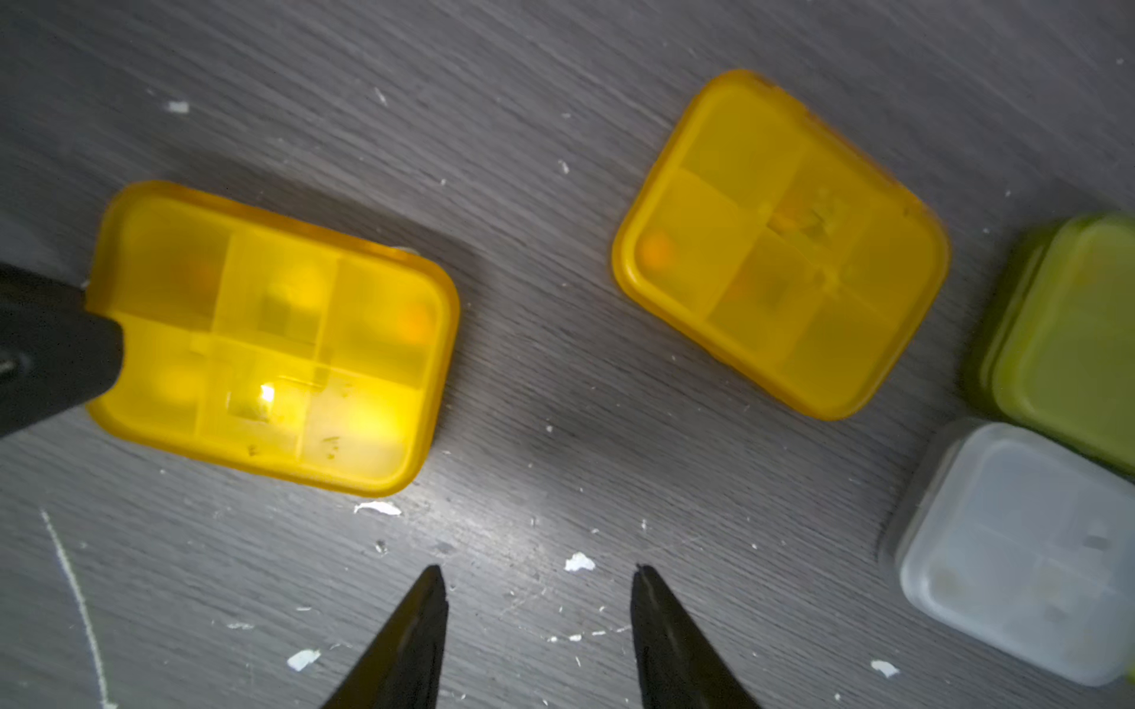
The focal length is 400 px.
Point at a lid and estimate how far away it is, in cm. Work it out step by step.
Location: (289, 328)
Endpoints: (229, 465), (298, 221)
Size in pixels = √((298 - 229)² + (465 - 221)²) = 254 px
True size ≈ 6.8 cm
Depth = focal length · true size / size in pixels = 400 · 6.8 / 254 = 10.7 cm
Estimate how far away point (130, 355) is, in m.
0.108
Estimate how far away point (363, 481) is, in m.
0.117
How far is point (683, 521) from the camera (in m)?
0.147
